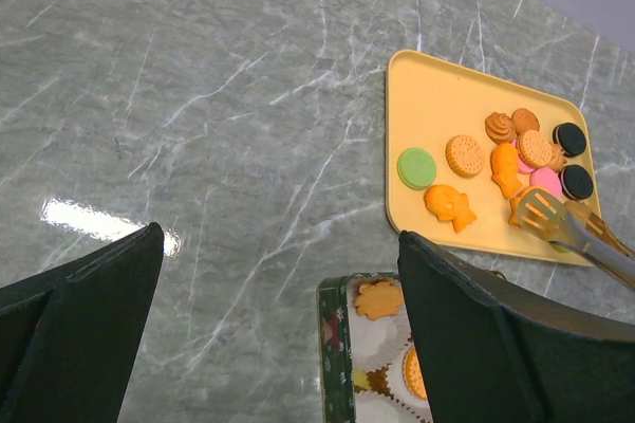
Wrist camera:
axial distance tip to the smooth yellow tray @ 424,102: 300 millimetres
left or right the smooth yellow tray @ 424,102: Right
